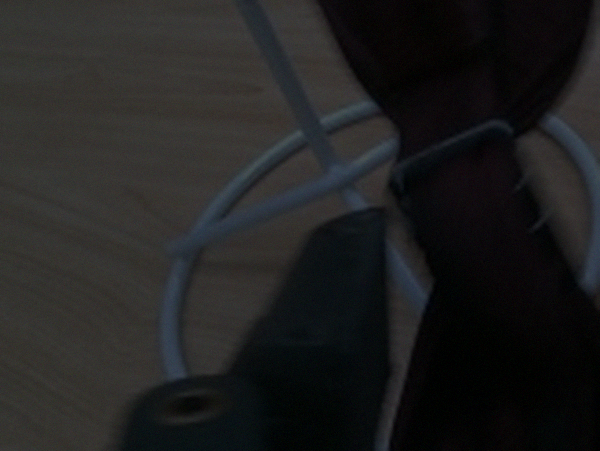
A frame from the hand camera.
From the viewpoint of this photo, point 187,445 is 6.7 cm away.
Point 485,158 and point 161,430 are 4.8 cm apart.
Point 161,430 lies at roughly 6.9 cm from the camera.
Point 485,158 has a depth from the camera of 9.3 cm.
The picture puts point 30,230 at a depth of 31.6 cm.
